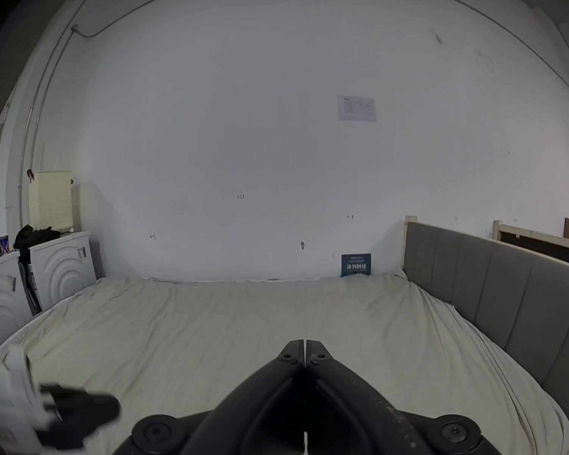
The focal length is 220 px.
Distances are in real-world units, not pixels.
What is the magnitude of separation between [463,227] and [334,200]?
924 millimetres

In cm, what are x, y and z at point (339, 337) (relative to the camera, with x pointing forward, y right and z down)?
(57.3, 16.2, 33.1)

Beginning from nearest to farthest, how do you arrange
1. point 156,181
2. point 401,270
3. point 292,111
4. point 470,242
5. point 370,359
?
point 370,359, point 470,242, point 401,270, point 292,111, point 156,181

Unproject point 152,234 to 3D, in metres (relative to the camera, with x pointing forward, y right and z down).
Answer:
(1.272, -0.883, 0.028)

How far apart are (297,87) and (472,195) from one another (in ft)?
4.354

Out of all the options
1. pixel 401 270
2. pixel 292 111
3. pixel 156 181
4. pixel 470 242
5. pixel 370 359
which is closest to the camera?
pixel 370 359

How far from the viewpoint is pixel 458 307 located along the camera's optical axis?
537mm

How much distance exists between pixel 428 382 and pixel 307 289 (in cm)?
69.8

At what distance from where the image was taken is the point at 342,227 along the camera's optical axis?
1178 mm

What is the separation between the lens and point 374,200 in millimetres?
1147

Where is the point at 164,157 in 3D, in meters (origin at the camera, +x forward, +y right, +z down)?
(1.207, -0.766, -0.457)

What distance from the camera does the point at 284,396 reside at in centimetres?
6.2

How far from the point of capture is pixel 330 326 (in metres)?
0.639

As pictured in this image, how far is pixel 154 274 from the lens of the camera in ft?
4.270

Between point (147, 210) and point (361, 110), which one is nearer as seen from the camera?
point (361, 110)

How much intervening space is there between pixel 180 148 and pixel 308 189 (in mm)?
831

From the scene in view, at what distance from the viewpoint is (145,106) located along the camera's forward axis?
1.173 meters

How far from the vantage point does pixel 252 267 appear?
4.063 feet

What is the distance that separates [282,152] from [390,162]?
0.627m

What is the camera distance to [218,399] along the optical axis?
36.5cm

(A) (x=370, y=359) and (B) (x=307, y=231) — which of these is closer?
(A) (x=370, y=359)

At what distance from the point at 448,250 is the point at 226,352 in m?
0.851

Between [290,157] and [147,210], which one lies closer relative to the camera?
[290,157]
